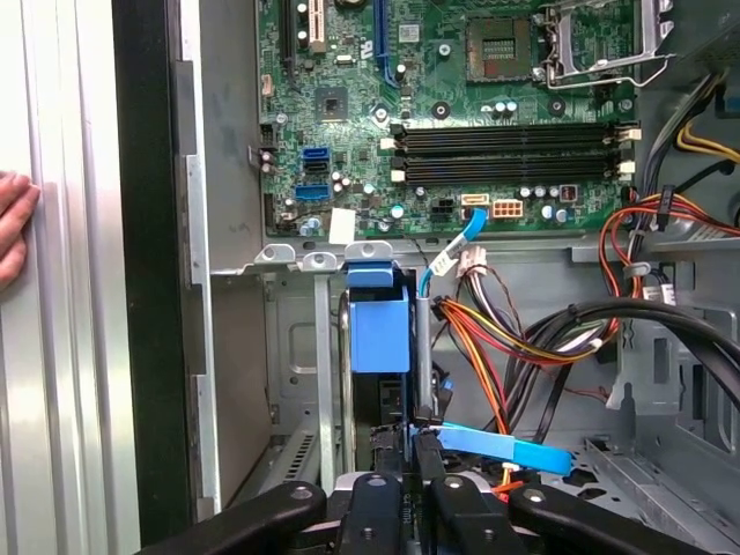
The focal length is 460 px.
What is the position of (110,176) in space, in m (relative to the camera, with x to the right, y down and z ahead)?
(-0.190, -0.078, 0.332)

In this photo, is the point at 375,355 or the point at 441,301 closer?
the point at 375,355

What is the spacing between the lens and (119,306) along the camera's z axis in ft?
1.104

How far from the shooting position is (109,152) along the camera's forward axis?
33.1cm

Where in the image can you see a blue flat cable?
(497, 444)

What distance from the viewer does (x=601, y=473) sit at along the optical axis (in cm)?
28.2

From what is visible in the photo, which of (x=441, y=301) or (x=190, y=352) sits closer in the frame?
(x=190, y=352)

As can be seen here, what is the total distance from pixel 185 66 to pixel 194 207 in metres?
0.048

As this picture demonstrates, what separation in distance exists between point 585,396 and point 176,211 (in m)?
0.291

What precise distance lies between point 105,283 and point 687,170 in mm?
418

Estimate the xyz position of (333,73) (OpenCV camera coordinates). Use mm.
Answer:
(-24, -140, 305)

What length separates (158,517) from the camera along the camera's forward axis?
15.7cm

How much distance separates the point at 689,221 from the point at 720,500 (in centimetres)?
14.8

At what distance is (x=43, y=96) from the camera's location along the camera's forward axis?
1.085ft

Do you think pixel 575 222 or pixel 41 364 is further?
pixel 41 364

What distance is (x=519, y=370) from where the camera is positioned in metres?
0.265

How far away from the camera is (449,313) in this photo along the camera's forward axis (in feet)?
0.918

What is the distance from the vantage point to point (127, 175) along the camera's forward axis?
153 millimetres

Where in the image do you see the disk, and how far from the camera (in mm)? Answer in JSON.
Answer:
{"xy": [380, 333], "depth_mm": 168}
